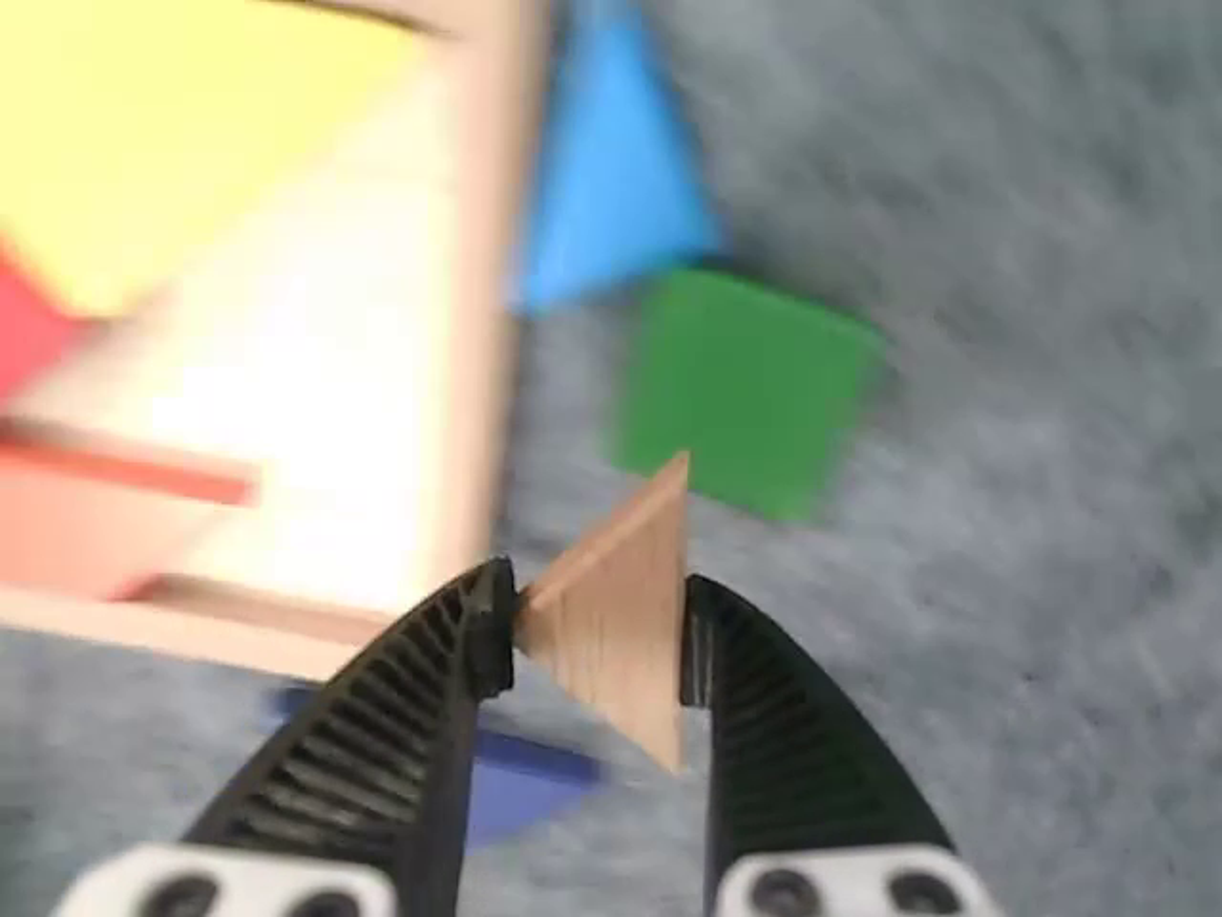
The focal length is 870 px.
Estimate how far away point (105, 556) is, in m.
0.15
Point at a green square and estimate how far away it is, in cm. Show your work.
Position in the image: (749, 377)
Opposite edges: (637, 357), (847, 429)
Span in the image = √((847 - 637)² + (429 - 357)²) = 222 px
Actual span ≈ 3.5 cm
Depth = focal length · actual span / span in the image = 870 · 3.5 / 222 = 13.7 cm
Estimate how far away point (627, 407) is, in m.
0.14
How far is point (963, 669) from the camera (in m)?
0.16
